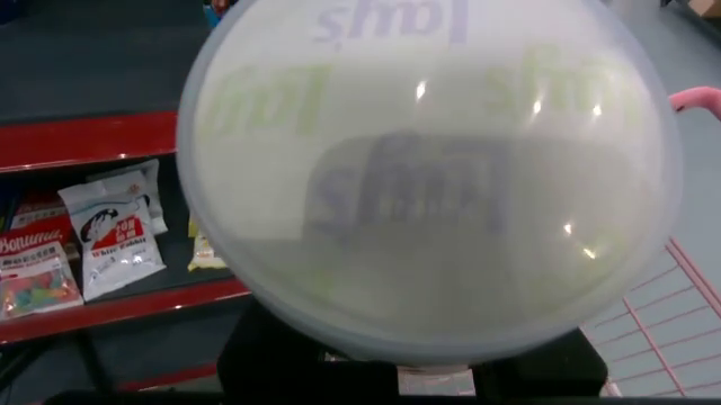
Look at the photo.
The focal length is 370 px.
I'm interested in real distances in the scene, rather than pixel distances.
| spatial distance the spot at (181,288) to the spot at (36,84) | 425 mm. |
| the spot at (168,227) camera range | 725 mm. |
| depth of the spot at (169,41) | 404 mm. |
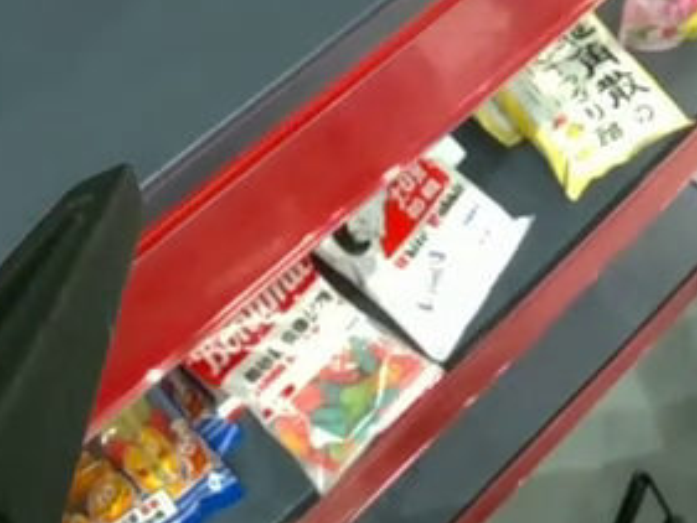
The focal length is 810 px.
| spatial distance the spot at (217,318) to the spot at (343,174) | 58 mm. |
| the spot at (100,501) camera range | 576 mm. |
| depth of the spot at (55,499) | 100 mm. |
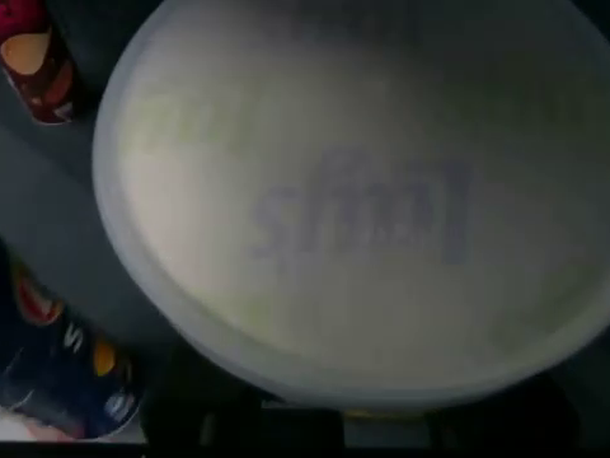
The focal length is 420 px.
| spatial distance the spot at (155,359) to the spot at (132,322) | 37 mm. |
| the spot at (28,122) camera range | 451 mm. |
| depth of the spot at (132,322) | 321 mm. |
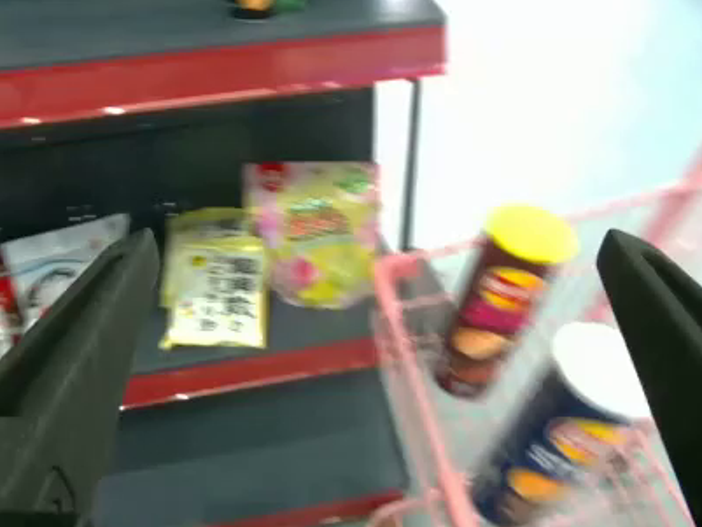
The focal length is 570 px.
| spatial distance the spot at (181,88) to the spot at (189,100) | 11 mm. |
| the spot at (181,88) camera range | 451 mm. |
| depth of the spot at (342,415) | 1103 mm. |
